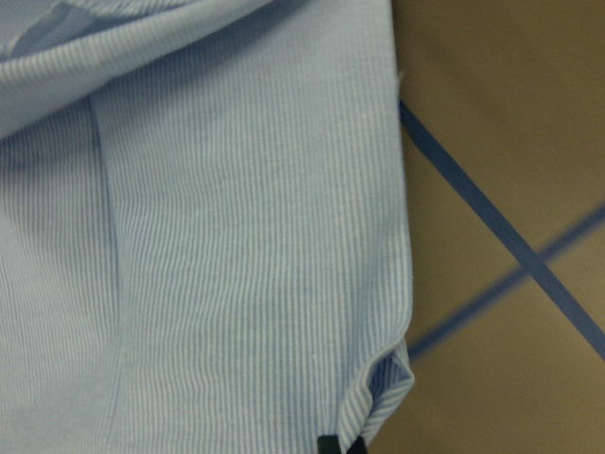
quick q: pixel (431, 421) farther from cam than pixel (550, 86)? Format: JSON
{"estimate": true}

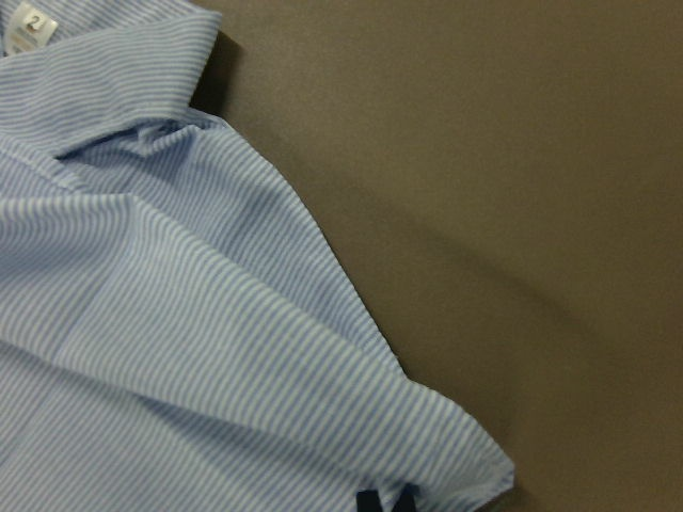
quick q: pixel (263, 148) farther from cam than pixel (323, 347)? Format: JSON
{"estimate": true}

